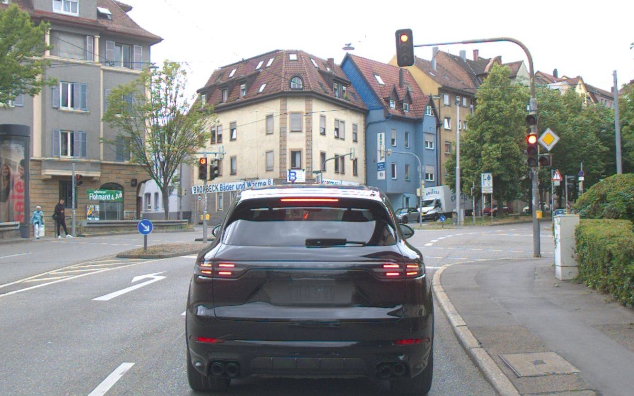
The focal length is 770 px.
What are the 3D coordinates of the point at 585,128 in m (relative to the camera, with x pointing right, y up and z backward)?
(24.42, 6.06, -70.75)

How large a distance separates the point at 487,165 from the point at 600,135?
22.5 meters

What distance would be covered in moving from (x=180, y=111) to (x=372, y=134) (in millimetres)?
32820

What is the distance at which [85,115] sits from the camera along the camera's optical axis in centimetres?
5386

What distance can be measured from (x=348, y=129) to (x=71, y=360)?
6918 cm

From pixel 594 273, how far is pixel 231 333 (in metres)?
7.91

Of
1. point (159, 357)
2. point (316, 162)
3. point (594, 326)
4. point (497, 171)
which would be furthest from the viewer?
point (316, 162)

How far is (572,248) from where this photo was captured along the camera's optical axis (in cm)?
1302

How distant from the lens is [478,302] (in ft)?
35.7

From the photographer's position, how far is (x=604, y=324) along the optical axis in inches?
344

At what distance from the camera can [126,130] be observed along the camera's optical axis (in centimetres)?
5305

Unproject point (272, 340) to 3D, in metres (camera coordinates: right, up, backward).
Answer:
(-0.32, -0.97, -5.48)

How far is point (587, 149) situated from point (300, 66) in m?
26.8

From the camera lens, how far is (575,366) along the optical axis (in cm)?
680

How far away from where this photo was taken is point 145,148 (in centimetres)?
5150

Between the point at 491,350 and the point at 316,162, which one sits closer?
the point at 491,350

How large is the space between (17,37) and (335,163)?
51.1m

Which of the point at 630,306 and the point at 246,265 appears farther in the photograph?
the point at 630,306

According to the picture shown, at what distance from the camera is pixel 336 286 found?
5.55 m

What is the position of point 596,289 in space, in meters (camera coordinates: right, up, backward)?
(4.11, -1.29, -11.43)

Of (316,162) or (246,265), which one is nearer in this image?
(246,265)

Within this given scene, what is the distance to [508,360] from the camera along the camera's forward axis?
7.17 meters

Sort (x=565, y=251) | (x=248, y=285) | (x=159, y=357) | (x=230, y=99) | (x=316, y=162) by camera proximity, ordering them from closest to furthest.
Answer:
(x=248, y=285)
(x=159, y=357)
(x=565, y=251)
(x=316, y=162)
(x=230, y=99)
